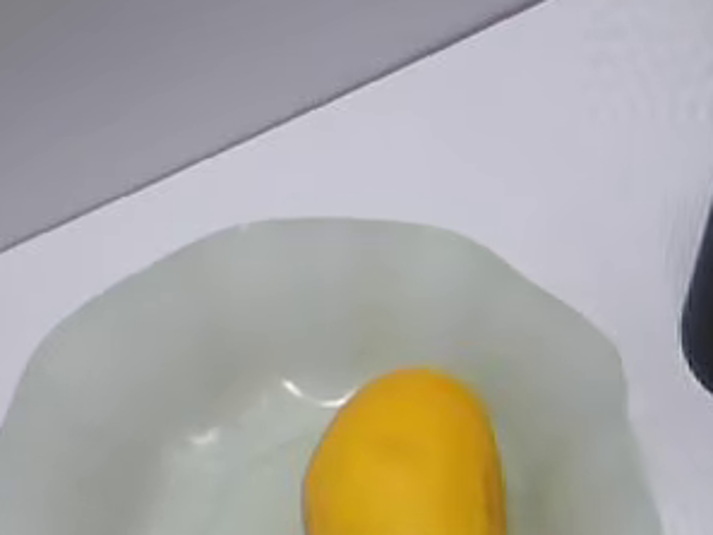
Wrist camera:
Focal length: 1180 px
Compute the depth of the spot at [634, 305] in camera coordinates. I need it in m.
0.460 m
Which is nearer in depth, the spot at [682, 428] or the spot at [454, 173]?
The spot at [682, 428]
The spot at [651, 245] — depth? I need it in m.
0.476 m
How far away from the viewer does the spot at [658, 289] sit? I need it in m.
0.463 m
